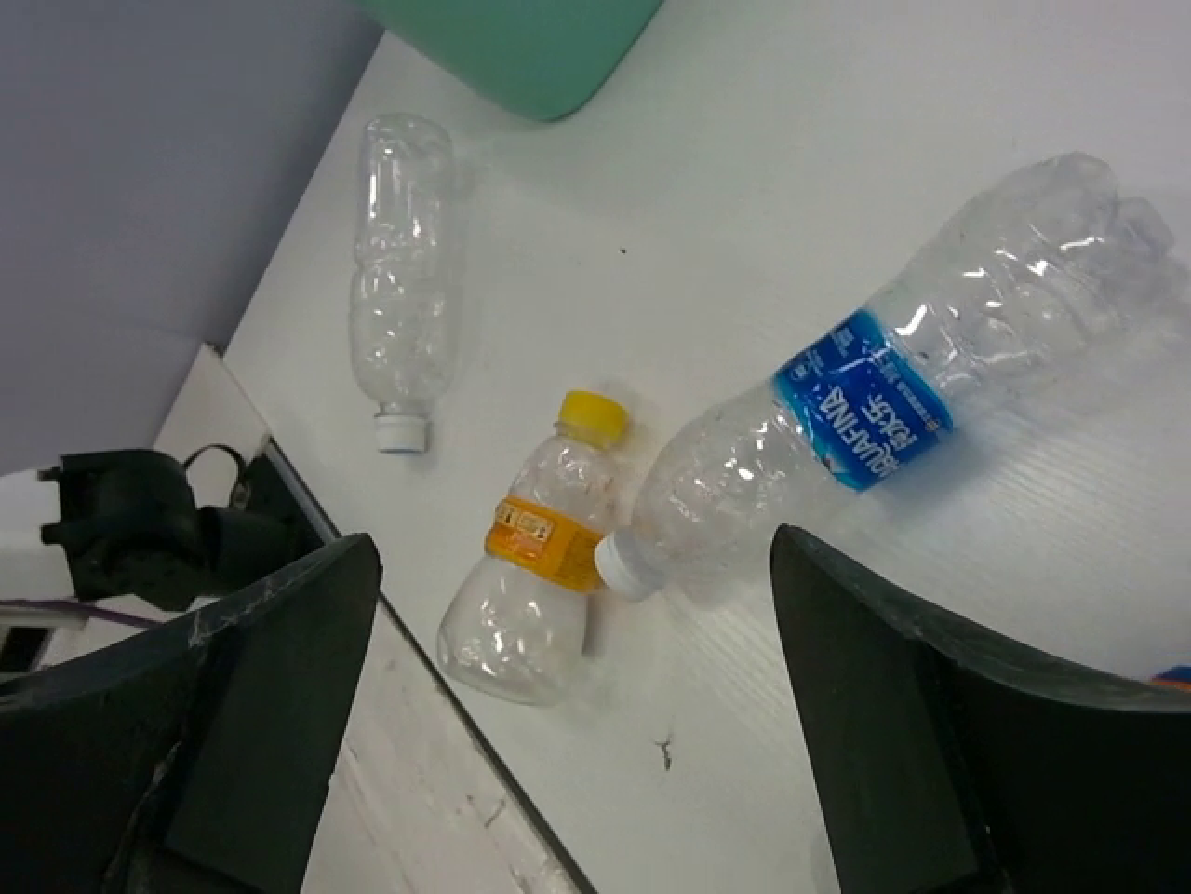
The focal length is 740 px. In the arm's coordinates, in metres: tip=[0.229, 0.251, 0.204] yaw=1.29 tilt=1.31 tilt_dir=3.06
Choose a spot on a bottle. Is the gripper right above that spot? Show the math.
Bottle: at (514, 623)
Going straight down, the gripper lands at: (867, 633)
Gap right in the picture ≈ -0.144 m
Gap up in the picture ≈ 0.014 m
Picture right, in the arm's axes = (cos(yaw), sin(yaw)) = (cos(1.29), sin(1.29)) = (0.277, 0.961)
Picture up, in the arm's axes = (-sin(yaw), cos(yaw)) = (-0.961, 0.277)
Move = gap right * picture right + gap up * picture up = -0.144 * (0.277, 0.961) + 0.014 * (-0.961, 0.277) = (-0.053, -0.135) m
Target = tip + move = (0.229, 0.251) + (-0.053, -0.135) = (0.176, 0.116) m
Length of the move = sqrt((-0.053)^2 + (-0.135)^2) = 0.145 m
Lined up (within 0.02 m)? 0.145 >= 0.02, so no
